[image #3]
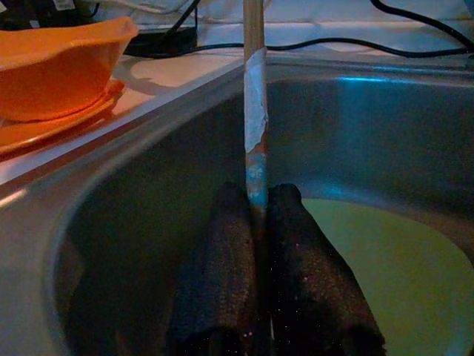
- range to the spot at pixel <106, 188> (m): 0.193
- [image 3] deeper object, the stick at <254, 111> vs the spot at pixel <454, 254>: spot at pixel <454, 254>
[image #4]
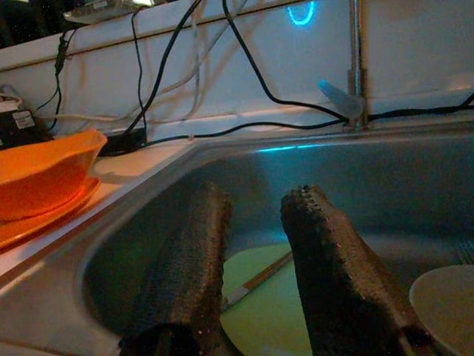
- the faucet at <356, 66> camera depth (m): 0.418
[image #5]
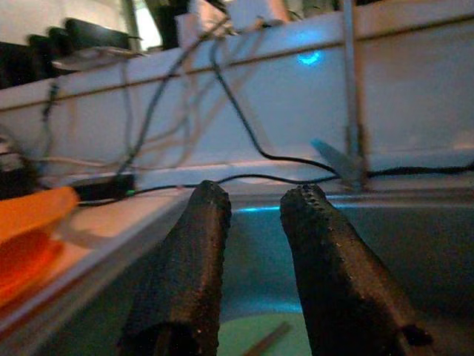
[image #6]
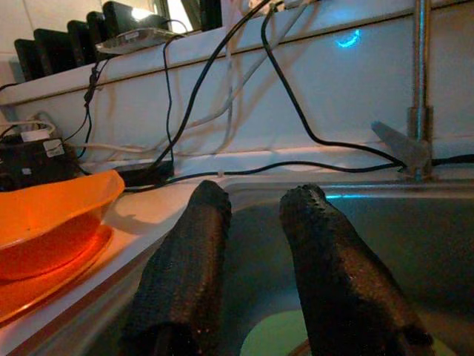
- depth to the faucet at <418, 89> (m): 0.341
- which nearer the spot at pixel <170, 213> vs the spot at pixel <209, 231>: spot at pixel <209, 231>
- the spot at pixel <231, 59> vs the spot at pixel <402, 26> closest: spot at pixel <402, 26>
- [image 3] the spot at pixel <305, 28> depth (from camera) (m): 0.416
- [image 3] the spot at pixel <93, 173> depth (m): 0.193
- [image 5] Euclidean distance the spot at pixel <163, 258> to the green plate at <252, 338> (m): 0.381
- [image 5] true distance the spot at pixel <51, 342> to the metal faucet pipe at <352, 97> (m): 0.397
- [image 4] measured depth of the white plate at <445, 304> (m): 0.318
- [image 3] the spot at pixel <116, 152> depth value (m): 0.214
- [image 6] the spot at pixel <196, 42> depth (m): 0.462
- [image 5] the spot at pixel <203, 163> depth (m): 0.537
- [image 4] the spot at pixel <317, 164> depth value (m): 0.438
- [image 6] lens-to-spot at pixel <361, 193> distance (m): 0.367
